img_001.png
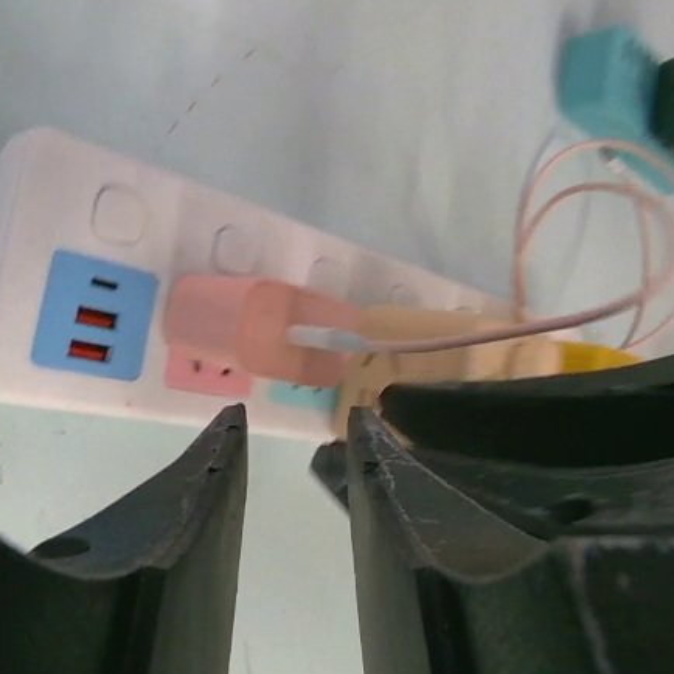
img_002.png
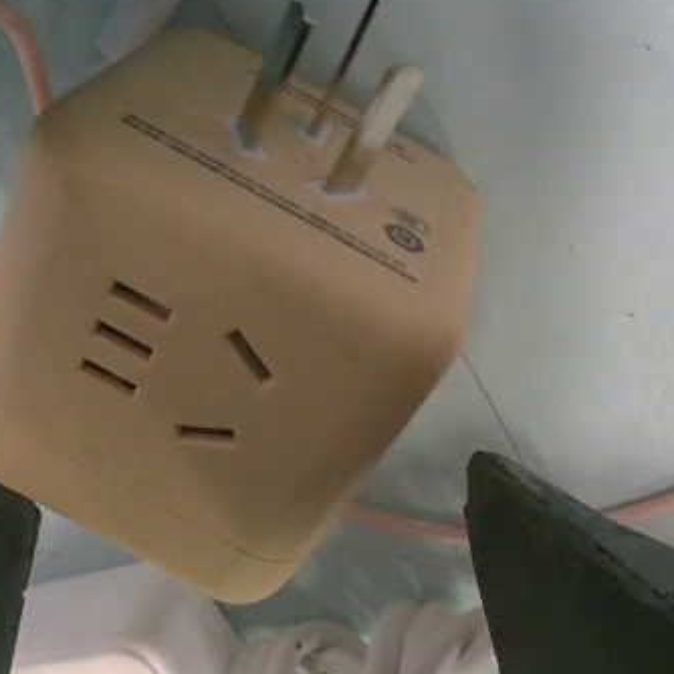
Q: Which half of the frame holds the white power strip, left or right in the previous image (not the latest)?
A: Left.
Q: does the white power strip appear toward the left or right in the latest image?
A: Left.
